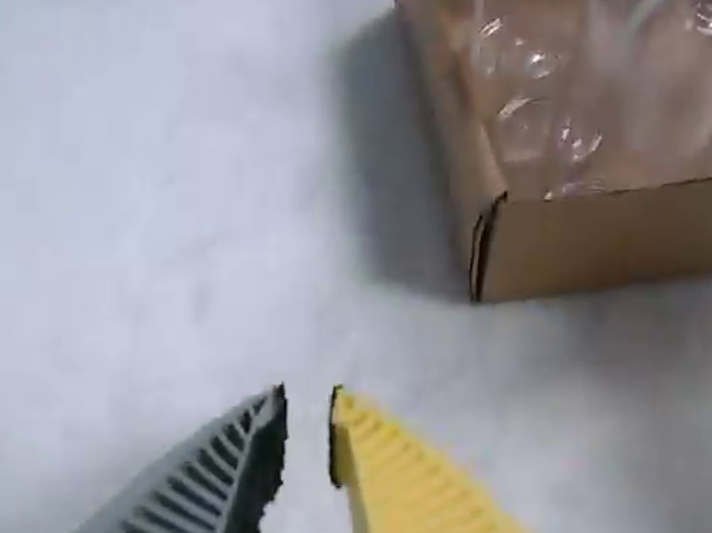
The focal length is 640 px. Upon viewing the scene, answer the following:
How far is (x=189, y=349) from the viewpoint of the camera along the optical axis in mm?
194

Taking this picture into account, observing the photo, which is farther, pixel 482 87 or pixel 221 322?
pixel 482 87

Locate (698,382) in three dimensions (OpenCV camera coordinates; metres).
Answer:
(0.094, 0.032, 0.179)

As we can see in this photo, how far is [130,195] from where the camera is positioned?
0.228m

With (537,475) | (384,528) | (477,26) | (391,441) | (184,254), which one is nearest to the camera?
(384,528)

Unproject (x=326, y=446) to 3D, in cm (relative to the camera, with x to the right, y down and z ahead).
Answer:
(-0.8, 5.0, 17.6)

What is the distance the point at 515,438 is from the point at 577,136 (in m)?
0.111

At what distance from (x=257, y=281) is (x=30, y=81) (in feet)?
0.469

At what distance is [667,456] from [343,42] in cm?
19.0

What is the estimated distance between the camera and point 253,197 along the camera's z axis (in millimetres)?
224

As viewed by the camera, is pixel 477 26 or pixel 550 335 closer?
pixel 550 335

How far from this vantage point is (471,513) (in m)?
0.094

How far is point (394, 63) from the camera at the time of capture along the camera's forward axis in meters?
0.255

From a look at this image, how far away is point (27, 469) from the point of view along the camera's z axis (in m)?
0.178

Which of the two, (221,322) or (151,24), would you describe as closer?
(221,322)

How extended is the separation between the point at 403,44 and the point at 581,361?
0.145 meters

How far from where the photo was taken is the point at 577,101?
9.27 inches

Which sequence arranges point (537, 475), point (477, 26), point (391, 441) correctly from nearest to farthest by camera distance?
point (391, 441) < point (537, 475) < point (477, 26)

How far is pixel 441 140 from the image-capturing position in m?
0.215

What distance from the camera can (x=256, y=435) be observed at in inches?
4.36

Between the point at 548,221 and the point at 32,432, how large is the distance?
156 millimetres

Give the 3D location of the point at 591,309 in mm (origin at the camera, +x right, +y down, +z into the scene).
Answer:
(70, 13, 193)

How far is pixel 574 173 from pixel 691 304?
0.183ft
